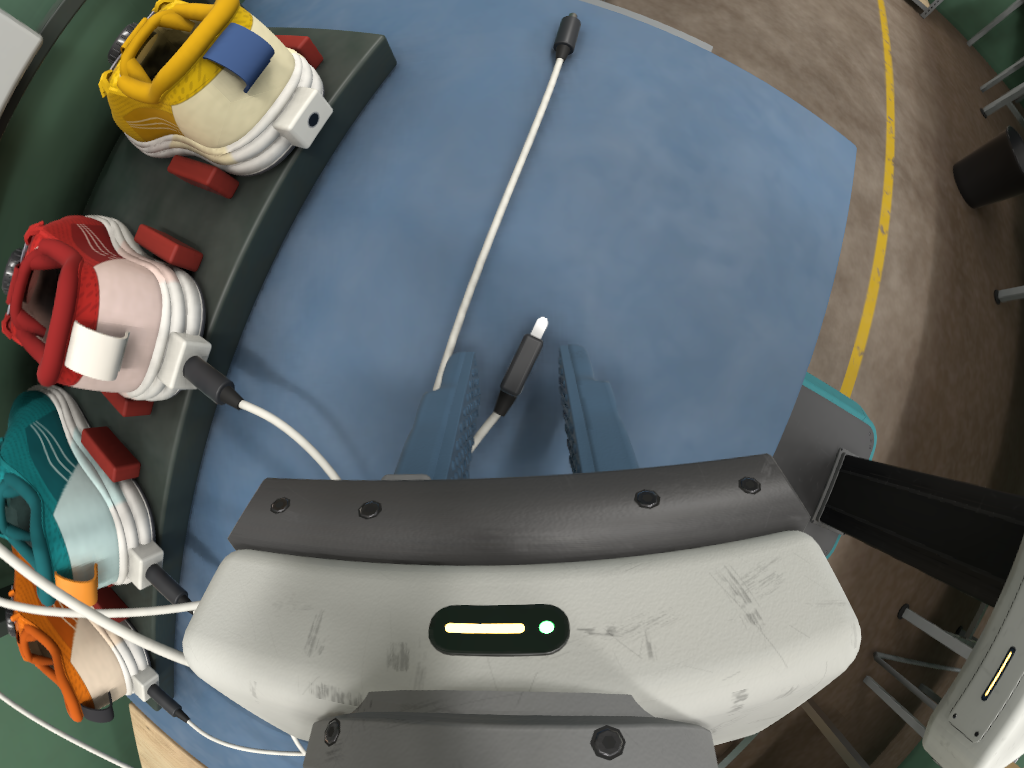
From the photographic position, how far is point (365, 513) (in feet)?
0.232

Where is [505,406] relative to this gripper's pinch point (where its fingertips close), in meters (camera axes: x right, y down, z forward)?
(-0.005, 0.015, 0.011)

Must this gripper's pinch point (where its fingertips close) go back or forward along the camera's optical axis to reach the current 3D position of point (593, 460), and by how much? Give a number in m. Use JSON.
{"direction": "back", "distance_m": 0.065}

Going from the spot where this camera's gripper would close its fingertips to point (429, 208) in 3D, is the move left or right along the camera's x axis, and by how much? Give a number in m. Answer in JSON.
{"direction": "left", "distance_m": 0.043}

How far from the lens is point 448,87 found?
0.617 feet

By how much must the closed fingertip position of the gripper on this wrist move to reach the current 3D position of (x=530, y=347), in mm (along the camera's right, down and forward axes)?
(5, -9, 5)

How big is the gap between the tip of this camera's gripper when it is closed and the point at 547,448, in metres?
0.043

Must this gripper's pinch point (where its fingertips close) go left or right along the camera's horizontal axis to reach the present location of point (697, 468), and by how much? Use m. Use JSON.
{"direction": "right", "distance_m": 0.033}

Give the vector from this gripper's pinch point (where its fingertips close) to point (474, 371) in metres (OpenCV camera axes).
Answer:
(-0.016, 0.001, -0.013)

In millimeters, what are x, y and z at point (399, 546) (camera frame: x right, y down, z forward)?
(-19, 27, 64)

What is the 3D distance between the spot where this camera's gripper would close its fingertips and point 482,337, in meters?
0.032

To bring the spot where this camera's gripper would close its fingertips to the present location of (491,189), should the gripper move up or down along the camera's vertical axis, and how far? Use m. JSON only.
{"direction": "up", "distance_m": 0.089}

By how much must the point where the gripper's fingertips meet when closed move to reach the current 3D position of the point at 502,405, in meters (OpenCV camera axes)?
(-0.007, 0.014, 0.011)

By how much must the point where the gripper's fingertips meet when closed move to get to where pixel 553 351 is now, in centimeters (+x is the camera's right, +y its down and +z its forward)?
(1.6, -0.9, 2.2)

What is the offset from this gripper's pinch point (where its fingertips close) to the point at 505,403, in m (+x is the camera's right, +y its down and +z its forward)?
(-0.005, 0.014, 0.011)

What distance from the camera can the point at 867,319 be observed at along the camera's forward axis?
975mm

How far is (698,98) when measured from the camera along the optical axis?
0.592 ft

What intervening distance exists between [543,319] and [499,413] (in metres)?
0.044
